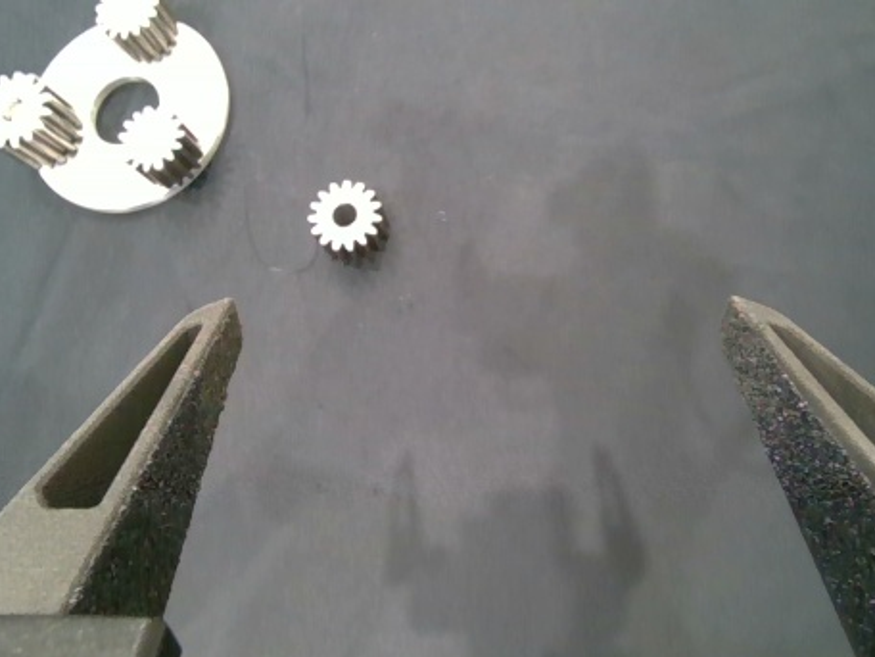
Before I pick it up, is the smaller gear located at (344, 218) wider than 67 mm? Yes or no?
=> No.
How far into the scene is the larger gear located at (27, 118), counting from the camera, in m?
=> About 0.372 m.
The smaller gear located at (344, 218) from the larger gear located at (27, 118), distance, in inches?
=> About 8.0 in.
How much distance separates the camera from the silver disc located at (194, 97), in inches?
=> About 15.6 in.
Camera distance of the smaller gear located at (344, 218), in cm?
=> About 35.6 cm.
